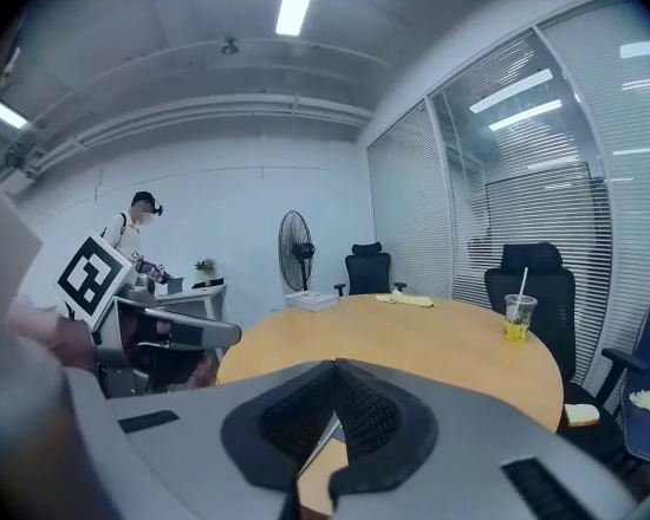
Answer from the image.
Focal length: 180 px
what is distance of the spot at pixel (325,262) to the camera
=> about 2.27 meters
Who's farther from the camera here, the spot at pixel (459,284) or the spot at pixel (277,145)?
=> the spot at pixel (277,145)
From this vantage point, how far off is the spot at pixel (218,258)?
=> about 1.94 meters
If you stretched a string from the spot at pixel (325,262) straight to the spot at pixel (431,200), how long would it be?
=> about 1.41 meters
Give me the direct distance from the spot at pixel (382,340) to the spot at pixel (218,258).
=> about 2.06 meters
